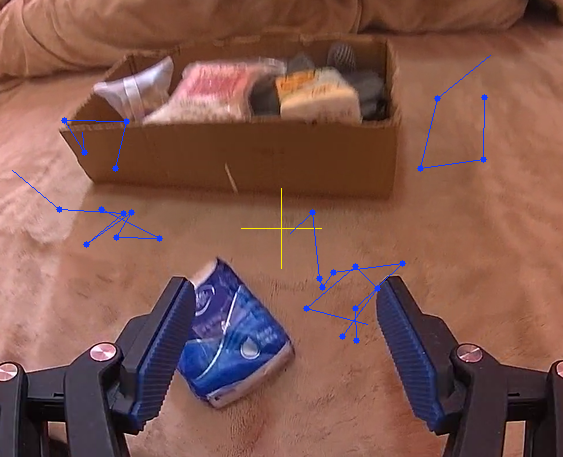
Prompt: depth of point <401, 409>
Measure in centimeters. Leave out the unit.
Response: 15.6

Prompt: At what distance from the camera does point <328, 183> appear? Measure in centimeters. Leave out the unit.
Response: 23.1

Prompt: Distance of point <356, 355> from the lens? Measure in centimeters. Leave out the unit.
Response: 17.6

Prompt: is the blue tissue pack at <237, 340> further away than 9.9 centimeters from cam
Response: yes

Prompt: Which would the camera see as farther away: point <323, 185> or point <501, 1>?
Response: point <501, 1>

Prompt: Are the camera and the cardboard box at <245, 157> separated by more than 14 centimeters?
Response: yes

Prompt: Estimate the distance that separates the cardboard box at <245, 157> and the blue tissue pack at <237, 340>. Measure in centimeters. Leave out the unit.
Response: 11.4

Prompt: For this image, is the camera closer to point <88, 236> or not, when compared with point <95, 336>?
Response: no

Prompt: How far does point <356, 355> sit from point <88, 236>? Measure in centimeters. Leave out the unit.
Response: 21.3

